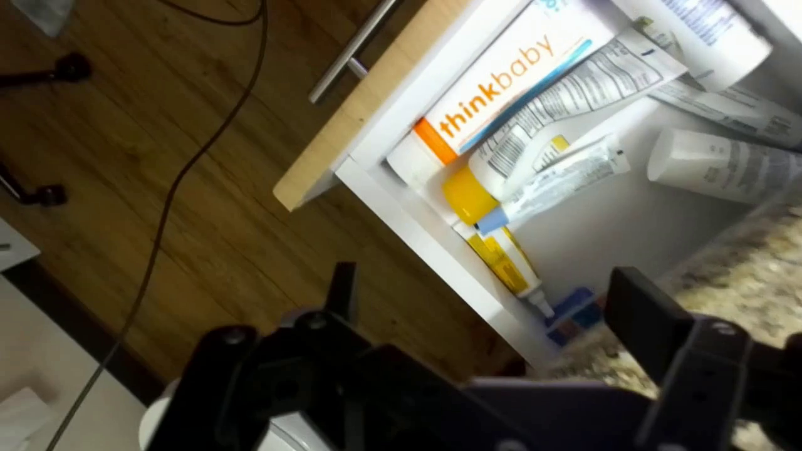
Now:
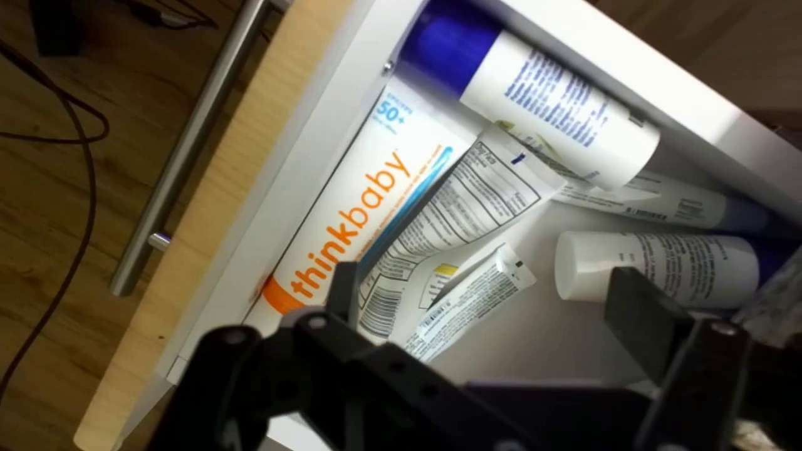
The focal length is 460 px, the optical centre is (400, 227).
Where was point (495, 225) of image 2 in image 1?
[619, 97]
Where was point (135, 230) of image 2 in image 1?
[342, 50]
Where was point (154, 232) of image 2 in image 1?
[353, 56]
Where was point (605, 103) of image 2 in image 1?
[733, 13]
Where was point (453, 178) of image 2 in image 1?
[590, 61]
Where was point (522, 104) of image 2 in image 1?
[665, 3]
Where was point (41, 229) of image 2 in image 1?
[151, 114]
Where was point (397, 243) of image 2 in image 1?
[536, 100]
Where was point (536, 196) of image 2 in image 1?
[659, 77]
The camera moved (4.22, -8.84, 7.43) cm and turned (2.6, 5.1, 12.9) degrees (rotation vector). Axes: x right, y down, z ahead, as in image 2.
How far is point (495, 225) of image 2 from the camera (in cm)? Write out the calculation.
Match in image 1: (619, 97)
Lens distortion: small
Without the rotation = (619, 97) rotated by (-2.6, -5.1, -12.9) degrees = (538, 84)
Disparity in y = 84 - 225 = -141 px
Pixels from centre = 84 - 227 = -143 px
Depth = (focal length * move down - pixels from centre * move ahead) / disparity = (460 * (-8.84) - (-143) * 7.43) / (-141) = (-4066.4 - (-1062.49)) / (-141) = -3003.91 / (-141) = 21.3 cm
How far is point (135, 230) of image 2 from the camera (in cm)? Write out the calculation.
Match in image 1: (342, 50)
Lens distortion: small
Without the rotation = (342, 50) rotated by (-2.6, -5.1, -12.9) degrees = (265, 92)
Disparity in y = 92 - 230 = -138 px
Pixels from centre = 92 - 227 = -135 px
Depth = (focal length * move down - pixels from centre * move ahead) / disparity = (460 * (-8.84) - (-135) * 7.43) / (-138) = (-4066.4 - (-1003.05)) / (-138) = -3063.35 / (-138) = 22.2 cm
